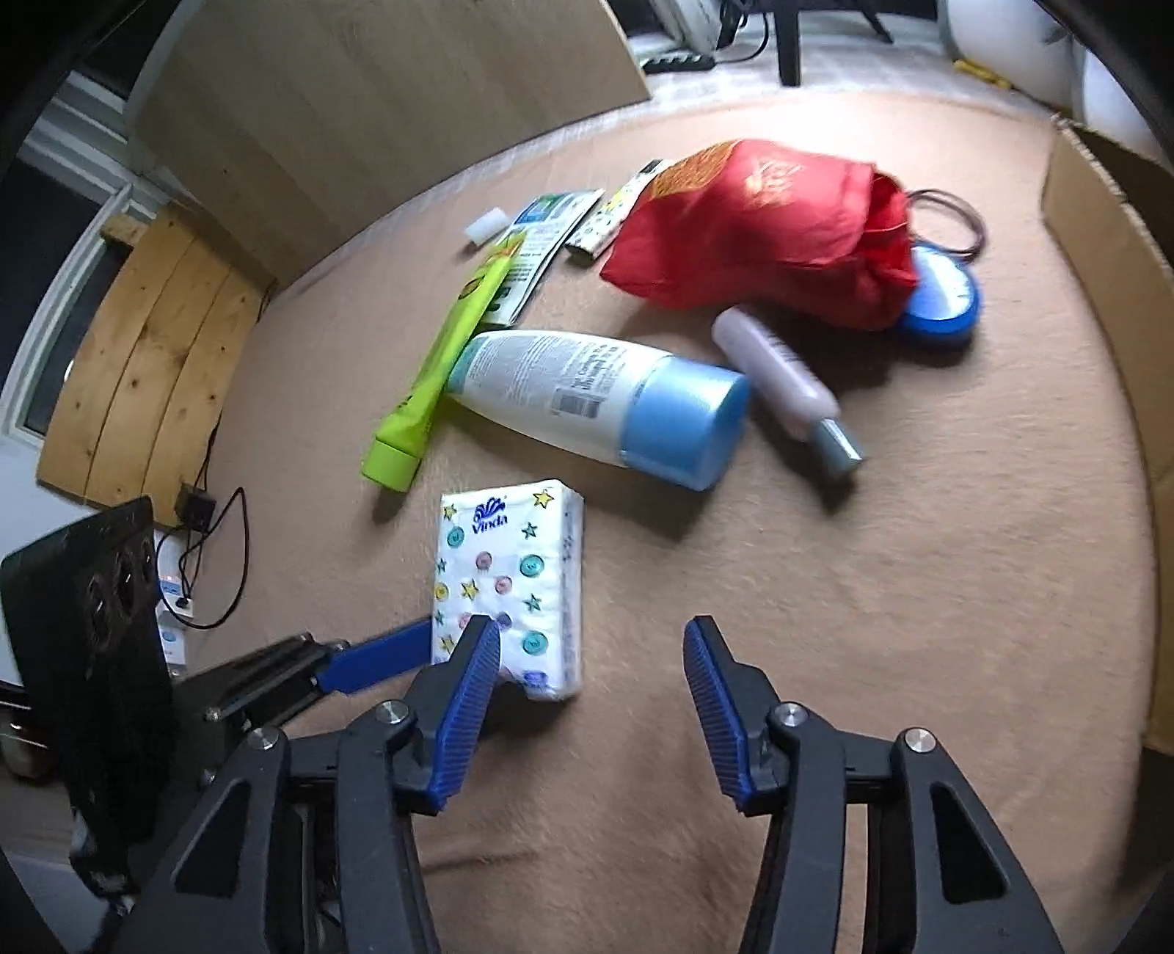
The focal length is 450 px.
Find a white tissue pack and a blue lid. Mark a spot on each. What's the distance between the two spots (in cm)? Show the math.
White tissue pack: at (511, 544), depth ≈ 15.1 cm
Blue lid: at (682, 425), depth ≈ 13.3 cm
Offset across the image ≈ 6.6 cm
Depth offset = 15.1 − 13.3 = 1.8 cm
Total distance = √(offset across the image² + depth offset²) = √(6.6² + 1.8²) = 6.8 cm
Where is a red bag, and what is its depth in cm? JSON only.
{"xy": [748, 220], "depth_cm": 12.2}
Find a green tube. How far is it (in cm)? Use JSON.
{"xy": [401, 439], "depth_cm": 20.5}
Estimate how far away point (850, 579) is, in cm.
12.5
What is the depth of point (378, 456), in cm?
20.6
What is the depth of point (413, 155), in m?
0.317
